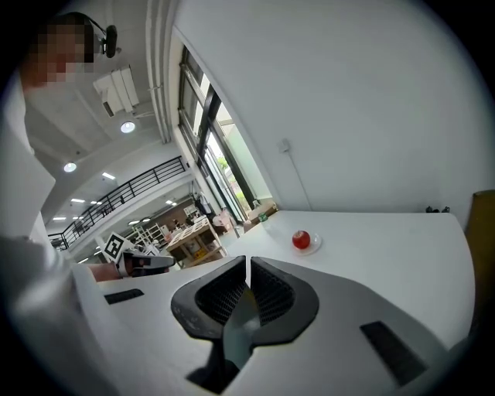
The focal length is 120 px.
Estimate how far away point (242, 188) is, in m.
2.005
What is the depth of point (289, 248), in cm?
50.6
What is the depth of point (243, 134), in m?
1.005
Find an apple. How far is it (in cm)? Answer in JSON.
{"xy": [301, 240], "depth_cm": 43.5}
